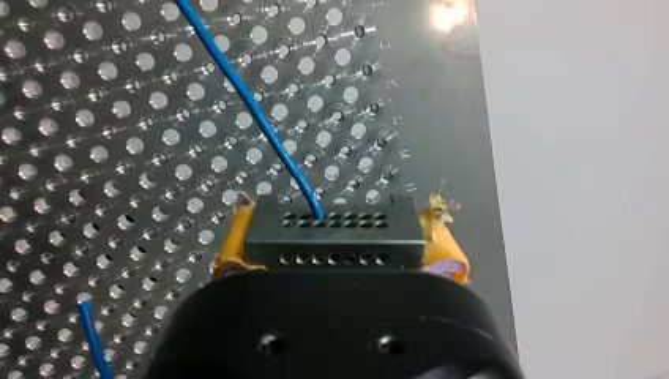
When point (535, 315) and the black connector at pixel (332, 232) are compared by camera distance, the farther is point (535, 315).
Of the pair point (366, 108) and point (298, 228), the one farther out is point (366, 108).
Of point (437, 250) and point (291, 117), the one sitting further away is point (291, 117).
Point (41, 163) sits 25.5 centimetres from the camera.
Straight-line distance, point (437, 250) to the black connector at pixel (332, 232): 2.7 centimetres.
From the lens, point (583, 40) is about 26.3 centimetres away.
